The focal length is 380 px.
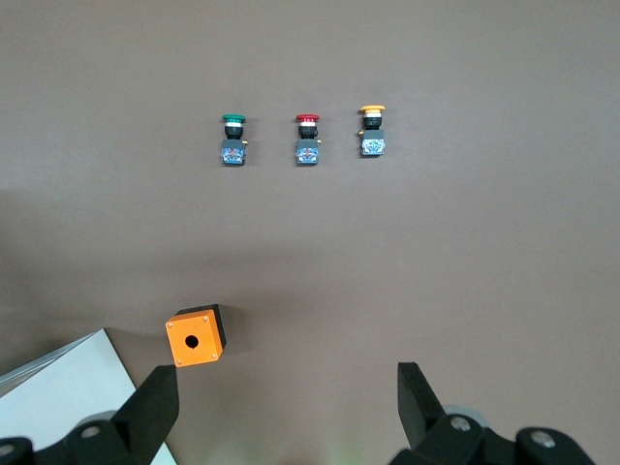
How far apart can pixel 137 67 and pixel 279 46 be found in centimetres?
23.7

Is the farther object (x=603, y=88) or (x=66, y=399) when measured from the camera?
(x=603, y=88)

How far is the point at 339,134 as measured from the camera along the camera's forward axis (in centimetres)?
62.4

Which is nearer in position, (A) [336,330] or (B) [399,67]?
(B) [399,67]

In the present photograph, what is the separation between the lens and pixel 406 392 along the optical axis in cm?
13.8

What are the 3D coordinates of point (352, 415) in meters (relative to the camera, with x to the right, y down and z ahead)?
(0.074, 0.334, 0.687)

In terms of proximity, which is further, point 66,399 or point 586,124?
point 586,124

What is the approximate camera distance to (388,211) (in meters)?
0.639

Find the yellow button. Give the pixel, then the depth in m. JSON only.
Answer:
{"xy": [373, 131], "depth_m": 0.596}

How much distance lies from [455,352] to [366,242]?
25.8 cm

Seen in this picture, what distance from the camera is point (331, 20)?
59.9 centimetres

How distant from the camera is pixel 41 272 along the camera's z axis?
0.655 meters

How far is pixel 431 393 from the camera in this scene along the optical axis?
0.432 feet

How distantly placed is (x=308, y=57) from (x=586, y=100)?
18.23 inches

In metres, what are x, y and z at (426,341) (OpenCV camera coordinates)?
(0.205, 0.192, 0.668)

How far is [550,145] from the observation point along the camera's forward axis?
2.041 feet

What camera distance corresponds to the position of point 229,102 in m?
0.617

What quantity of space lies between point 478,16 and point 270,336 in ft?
2.086
